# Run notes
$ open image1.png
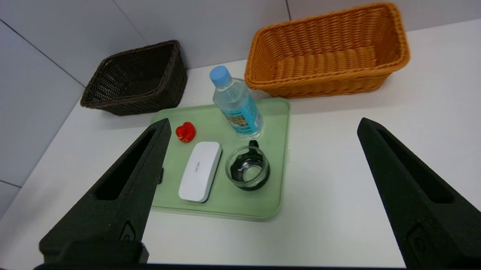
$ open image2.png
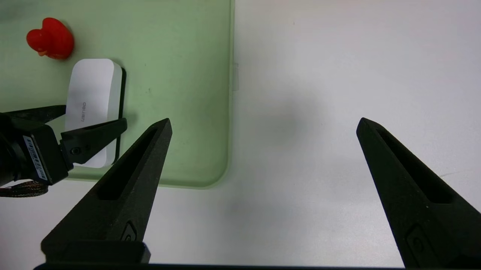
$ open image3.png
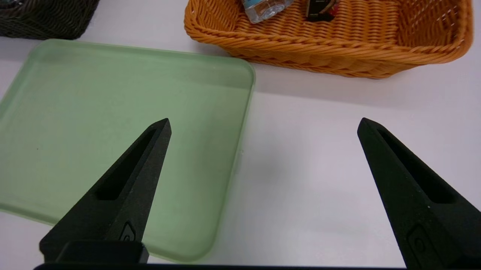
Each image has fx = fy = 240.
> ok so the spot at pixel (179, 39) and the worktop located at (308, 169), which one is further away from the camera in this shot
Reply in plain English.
The spot at pixel (179, 39) sits farther back.
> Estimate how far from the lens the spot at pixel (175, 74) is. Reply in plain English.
Around 35.9 centimetres.
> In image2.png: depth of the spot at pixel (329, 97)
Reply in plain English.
It's roughly 25.0 centimetres from the lens.
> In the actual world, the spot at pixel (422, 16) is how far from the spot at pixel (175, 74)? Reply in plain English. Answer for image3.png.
32.6 centimetres or so.
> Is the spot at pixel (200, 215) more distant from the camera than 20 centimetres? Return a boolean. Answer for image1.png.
True
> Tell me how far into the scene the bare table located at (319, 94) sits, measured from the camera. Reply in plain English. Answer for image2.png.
25.2 centimetres.
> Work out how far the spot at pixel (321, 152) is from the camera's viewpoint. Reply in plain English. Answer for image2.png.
Approximately 25.0 centimetres.
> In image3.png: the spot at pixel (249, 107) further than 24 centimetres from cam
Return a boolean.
True
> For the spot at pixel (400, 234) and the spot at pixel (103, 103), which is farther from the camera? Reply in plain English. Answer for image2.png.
The spot at pixel (103, 103) is deeper.
